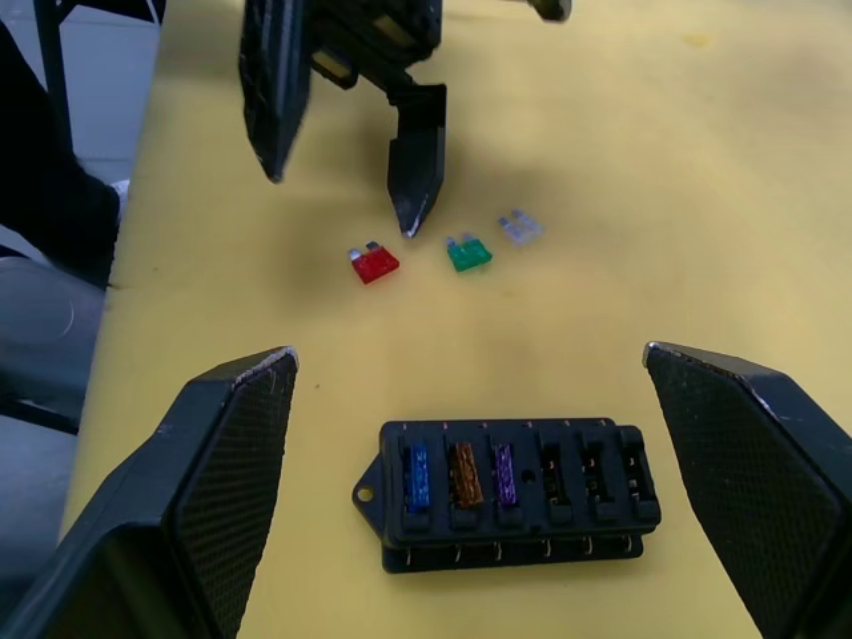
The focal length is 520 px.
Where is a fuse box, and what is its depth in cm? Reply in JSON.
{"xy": [531, 517], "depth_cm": 16.6}
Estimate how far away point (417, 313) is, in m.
0.23
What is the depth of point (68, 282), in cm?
38.1
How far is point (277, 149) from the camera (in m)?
0.17
